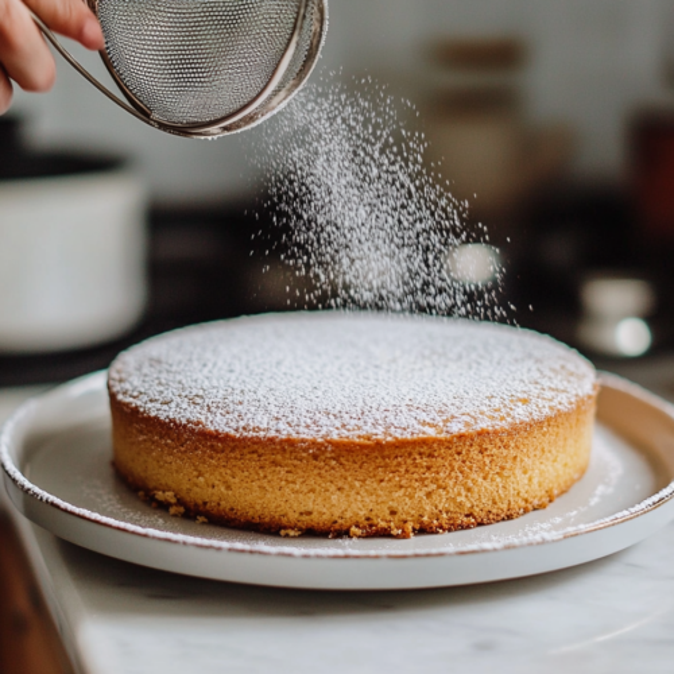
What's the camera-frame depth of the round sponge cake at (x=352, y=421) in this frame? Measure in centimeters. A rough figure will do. Approximately 53 cm
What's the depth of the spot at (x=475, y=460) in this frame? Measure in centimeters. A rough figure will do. Approximately 53 cm
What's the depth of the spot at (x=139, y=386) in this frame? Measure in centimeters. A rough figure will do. Approximately 58 cm
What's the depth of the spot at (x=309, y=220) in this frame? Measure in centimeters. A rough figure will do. Approximately 64 cm
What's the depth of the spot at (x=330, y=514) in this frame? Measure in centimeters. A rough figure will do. Approximately 52 cm
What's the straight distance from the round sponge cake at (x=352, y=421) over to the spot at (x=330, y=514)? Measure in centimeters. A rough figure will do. Approximately 4 cm
